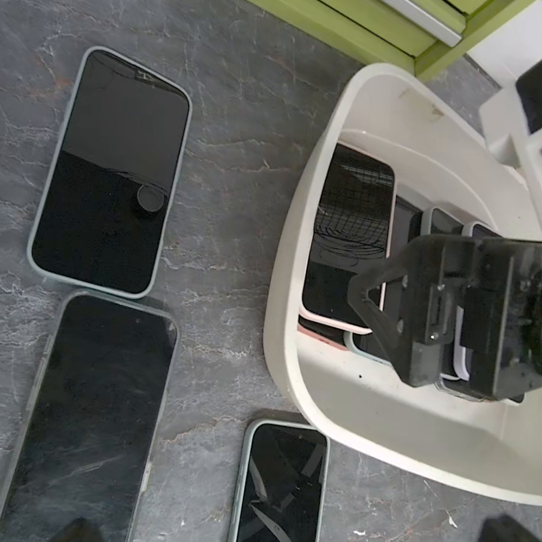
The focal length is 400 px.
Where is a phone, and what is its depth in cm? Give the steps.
Pixel: (107, 198)
Edges: (83, 285), (148, 69)
Apparent size = √((148 - 83)² + (285 - 69)²) = 226 px
True size ≈ 15.3 cm
Depth = focal length × true size / apparent size = 400 × 15.3 / 226 = 27.1 cm
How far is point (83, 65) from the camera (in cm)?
26.5
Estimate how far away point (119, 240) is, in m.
0.264
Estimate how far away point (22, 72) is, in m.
0.252
